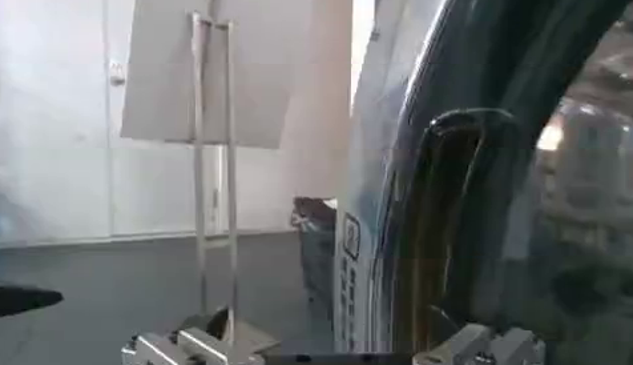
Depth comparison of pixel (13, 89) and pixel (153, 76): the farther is pixel (13, 89).
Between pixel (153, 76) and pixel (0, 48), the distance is 216 cm.
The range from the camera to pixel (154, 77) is 129 cm.
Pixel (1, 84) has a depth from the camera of 276 cm.
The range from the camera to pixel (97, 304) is 181 cm.
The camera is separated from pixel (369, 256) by 22 cm.
